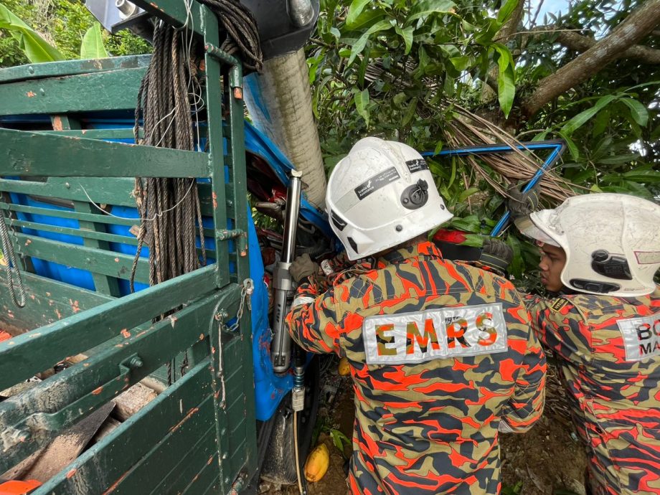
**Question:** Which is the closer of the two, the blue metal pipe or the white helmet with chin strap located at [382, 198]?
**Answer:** the white helmet with chin strap

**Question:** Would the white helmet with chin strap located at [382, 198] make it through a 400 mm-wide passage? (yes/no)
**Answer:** yes

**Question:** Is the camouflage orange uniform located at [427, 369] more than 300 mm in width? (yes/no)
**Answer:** yes

